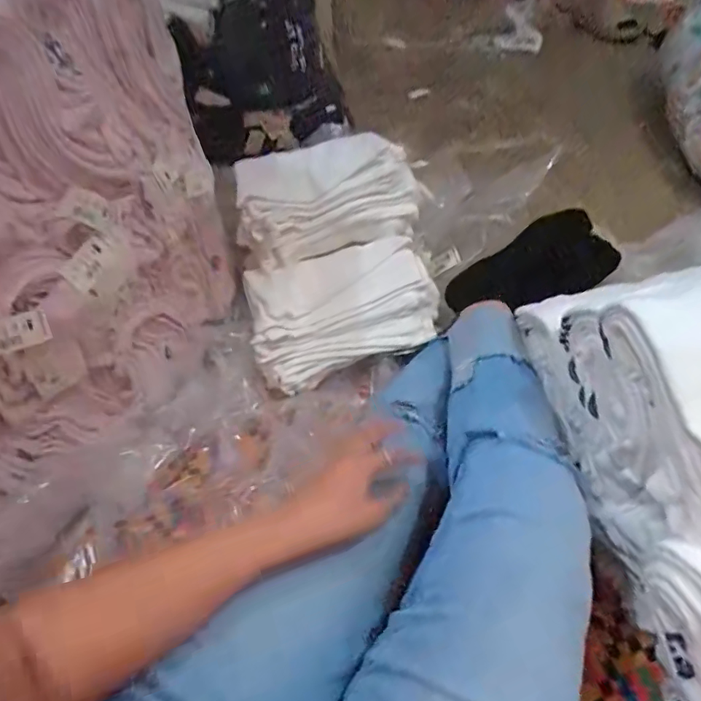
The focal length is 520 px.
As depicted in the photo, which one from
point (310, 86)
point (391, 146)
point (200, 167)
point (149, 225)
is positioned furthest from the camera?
point (310, 86)

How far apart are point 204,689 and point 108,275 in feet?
1.248

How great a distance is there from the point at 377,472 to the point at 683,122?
3.399ft

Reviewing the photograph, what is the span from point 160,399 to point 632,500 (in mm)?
528

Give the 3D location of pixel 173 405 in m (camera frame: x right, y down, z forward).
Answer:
(-0.225, 0.070, 0.653)

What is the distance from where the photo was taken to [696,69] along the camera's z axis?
1020 millimetres

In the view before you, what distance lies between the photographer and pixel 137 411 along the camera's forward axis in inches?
24.47

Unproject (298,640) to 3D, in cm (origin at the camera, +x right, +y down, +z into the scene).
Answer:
(-4.0, 22.2, 39.4)

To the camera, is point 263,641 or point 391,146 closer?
point 263,641

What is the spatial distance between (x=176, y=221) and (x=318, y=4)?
2.423 feet

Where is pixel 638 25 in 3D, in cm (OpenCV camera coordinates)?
(82.1, -92.5, 146.8)

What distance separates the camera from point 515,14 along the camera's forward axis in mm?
1532

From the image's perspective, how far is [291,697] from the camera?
1.236 feet

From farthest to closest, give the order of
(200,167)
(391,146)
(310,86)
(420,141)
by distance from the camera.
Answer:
1. (420,141)
2. (310,86)
3. (391,146)
4. (200,167)

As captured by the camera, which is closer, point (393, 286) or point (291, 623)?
point (291, 623)

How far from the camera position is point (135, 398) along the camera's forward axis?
0.622 meters

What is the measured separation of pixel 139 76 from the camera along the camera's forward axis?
53.9 cm

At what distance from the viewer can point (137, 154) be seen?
52.5 cm

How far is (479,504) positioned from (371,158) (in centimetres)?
50.3

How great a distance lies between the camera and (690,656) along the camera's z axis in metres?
0.369

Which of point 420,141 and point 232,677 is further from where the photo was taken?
point 420,141

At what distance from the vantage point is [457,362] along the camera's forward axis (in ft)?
1.898

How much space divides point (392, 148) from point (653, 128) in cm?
78.0
